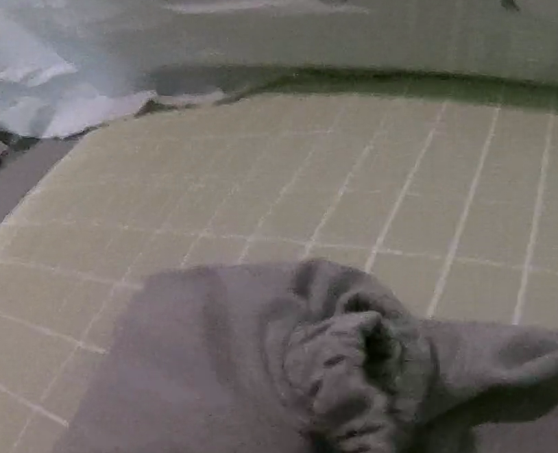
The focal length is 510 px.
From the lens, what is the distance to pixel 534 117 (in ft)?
1.08

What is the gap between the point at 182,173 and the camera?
43.7 centimetres

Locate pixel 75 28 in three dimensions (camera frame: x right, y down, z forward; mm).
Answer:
(-196, -191, 437)

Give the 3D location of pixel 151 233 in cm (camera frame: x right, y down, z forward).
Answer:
(-9.8, 0.3, 38.6)

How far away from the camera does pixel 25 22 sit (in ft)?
1.45

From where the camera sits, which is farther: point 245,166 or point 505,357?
point 245,166

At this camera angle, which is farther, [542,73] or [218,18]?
[218,18]

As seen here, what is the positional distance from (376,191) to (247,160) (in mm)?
128

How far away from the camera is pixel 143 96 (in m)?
0.52

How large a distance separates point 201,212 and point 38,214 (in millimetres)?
226

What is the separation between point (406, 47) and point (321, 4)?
0.227 feet

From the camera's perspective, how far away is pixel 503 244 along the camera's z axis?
255 mm

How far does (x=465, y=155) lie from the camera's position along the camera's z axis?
0.32 metres

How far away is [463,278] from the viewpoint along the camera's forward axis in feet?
0.81

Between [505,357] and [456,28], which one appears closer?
[505,357]

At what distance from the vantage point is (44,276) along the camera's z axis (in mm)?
403

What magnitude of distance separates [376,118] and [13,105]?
0.42m
